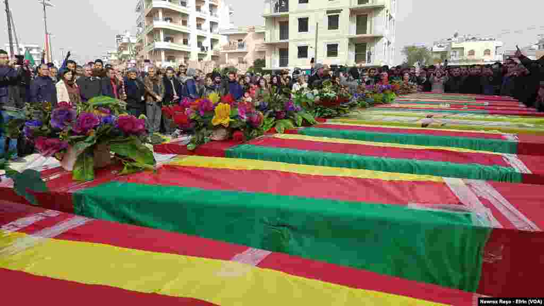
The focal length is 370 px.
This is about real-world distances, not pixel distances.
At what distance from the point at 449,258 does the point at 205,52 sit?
121 ft

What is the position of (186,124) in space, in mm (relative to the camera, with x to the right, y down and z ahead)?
(-571, -194, 2492)

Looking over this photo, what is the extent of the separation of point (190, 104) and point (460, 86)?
383 inches

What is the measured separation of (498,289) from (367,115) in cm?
313

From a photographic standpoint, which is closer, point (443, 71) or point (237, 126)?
point (237, 126)

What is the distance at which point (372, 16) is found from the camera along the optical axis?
75.8ft

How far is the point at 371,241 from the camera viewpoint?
3.78 ft

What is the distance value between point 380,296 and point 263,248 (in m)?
0.56

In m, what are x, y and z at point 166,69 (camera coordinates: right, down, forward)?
(-2.02, -1.59, 7.11)

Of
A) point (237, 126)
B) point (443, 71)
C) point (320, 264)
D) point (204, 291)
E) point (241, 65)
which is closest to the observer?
point (204, 291)

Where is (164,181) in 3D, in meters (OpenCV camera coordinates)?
(-0.46, 0.12, 1.60)

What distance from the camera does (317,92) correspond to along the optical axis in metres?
3.90

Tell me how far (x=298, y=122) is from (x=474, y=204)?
2.00 m

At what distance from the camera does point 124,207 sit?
1401 mm

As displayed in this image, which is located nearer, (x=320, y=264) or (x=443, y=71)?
(x=320, y=264)

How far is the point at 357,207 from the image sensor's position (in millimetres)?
1241

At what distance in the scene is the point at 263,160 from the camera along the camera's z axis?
2.02 m

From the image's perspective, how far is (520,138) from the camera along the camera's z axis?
250 cm

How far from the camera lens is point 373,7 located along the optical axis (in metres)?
22.7

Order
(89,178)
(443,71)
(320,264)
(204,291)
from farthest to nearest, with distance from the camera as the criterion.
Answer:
(443,71), (89,178), (320,264), (204,291)

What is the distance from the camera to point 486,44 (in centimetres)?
4678

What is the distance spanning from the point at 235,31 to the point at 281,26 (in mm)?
10721

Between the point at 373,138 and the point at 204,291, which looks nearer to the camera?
the point at 204,291
